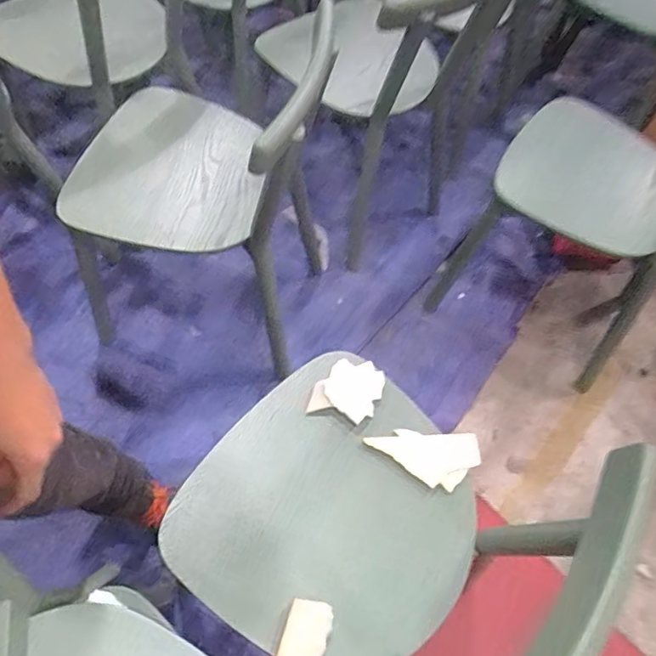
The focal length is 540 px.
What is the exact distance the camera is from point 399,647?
733 millimetres

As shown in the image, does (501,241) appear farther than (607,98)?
No

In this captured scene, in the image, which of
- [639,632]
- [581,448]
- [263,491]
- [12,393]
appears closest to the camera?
[12,393]

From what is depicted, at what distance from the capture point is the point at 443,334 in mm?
1502

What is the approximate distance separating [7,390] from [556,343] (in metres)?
1.458

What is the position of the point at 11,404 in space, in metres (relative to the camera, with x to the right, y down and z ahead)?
(-0.277, 0.067, 0.471)

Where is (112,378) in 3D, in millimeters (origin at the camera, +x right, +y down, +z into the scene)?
(-566, 133, 1412)

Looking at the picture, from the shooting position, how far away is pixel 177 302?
154.9 cm

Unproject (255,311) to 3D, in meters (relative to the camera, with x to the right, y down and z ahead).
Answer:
(-0.200, -0.046, 1.476)

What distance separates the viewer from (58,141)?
1.889 meters

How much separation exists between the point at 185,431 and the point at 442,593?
78.9cm

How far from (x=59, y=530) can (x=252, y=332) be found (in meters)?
0.647

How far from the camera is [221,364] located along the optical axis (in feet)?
4.707

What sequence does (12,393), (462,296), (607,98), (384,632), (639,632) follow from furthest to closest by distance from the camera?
(607,98), (462,296), (639,632), (384,632), (12,393)

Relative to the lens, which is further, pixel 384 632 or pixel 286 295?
pixel 286 295

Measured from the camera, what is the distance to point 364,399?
88.2 centimetres

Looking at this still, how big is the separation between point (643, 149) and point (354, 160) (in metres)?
0.916

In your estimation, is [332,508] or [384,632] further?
[332,508]

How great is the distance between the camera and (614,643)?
3.992 feet

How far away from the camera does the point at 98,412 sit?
1.365 metres

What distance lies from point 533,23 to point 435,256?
1.126 meters

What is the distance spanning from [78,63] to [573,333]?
58.88 inches

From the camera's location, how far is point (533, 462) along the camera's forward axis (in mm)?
1351
